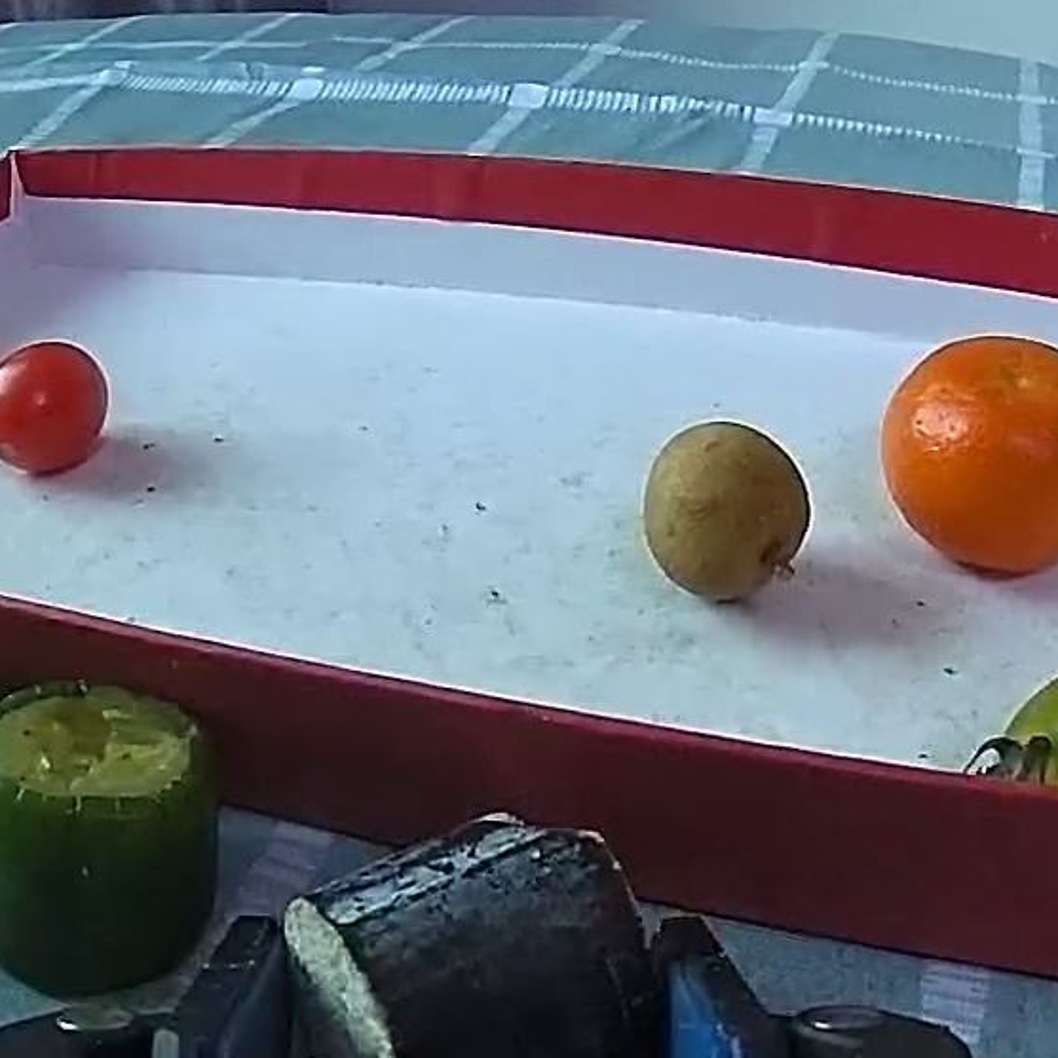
Does the brown fruit at [720, 500] fail to be farther from the camera than the black-skinned sugarcane chunk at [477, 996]?
=> No
If you index the photo as a matrix with rows counted from the top, does the black-skinned sugarcane chunk sit in a later row than the brown fruit at [720, 500]?
=> Yes
If this photo were rotated 180 degrees, which side of the black-skinned sugarcane chunk would the brown fruit at [720, 500] be on: left or right?
=> Left
Going from the top of the image toward the bottom, which do you get to later: the black-skinned sugarcane chunk or the brown fruit at [720, 500]?
=> The black-skinned sugarcane chunk
Pushing the black-skinned sugarcane chunk away from the brown fruit at [720, 500]: right or left, camera view?
=> Left
Pushing it away from the image centre, which direction does the shallow red-rimmed white box at [350, 525] go: left or right?
=> Left
